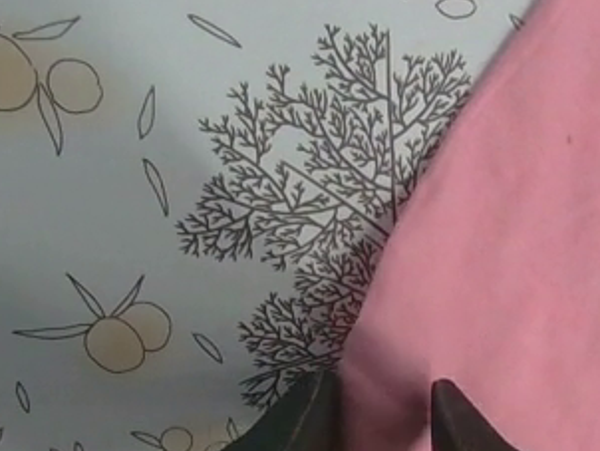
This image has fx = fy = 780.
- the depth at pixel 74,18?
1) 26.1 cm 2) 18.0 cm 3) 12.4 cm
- 3
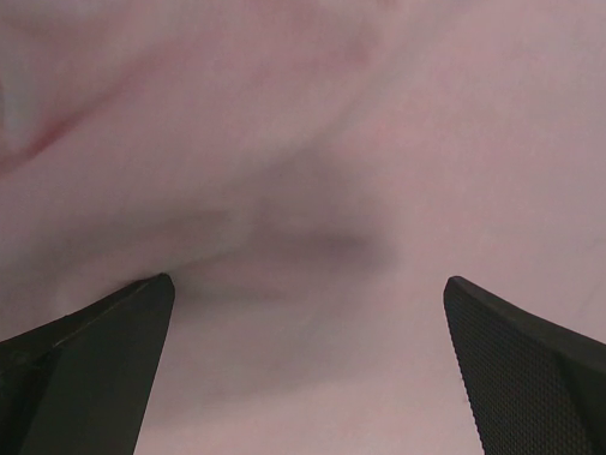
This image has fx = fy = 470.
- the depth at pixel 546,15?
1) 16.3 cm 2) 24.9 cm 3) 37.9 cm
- 1
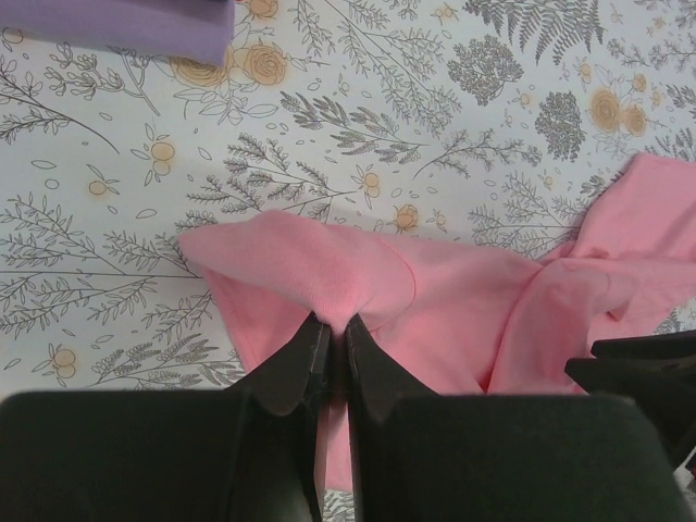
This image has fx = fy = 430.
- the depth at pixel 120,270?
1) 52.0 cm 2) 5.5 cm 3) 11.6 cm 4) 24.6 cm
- 4
